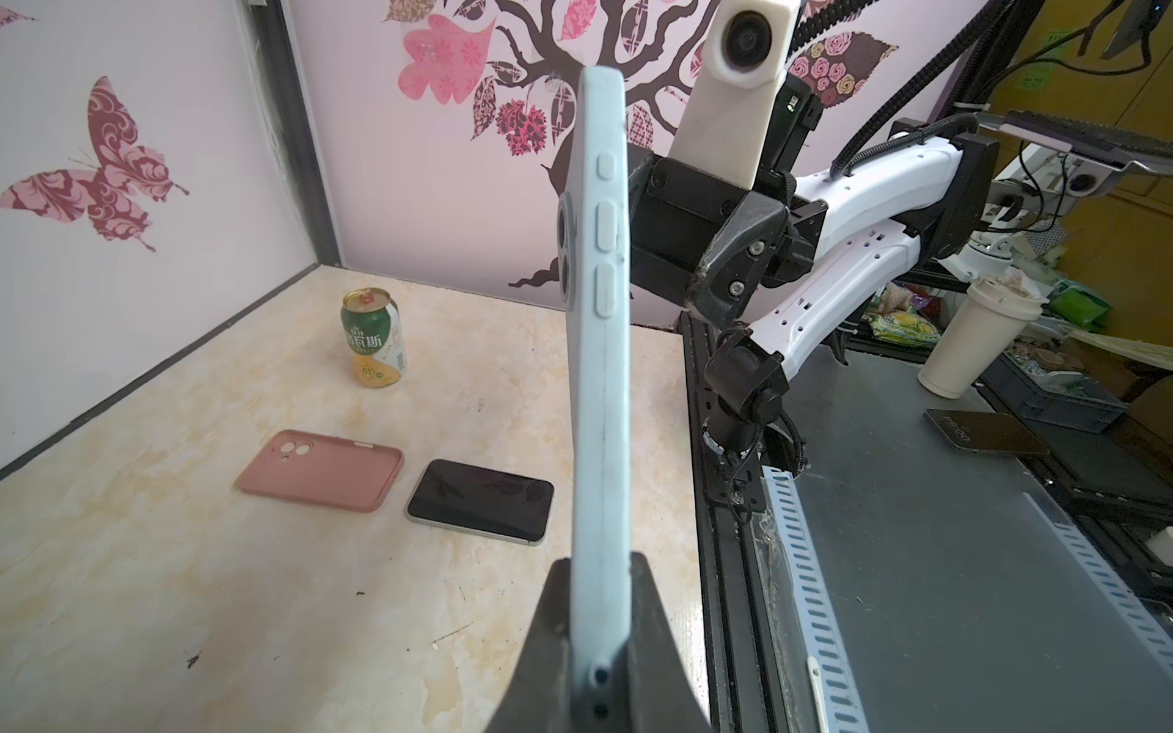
width of the pink case near <319, 469> in scene - 7.9 cm
the bare phone near <474, 499> span across - 6.9 cm
the bare phone near <474, 499> size along longest axis - 14.7 cm
nearer item, the light blue phone case near <592, 207> vs the pink case near <319, 469> - The light blue phone case
the pink case near <319, 469> major axis length - 15.7 cm
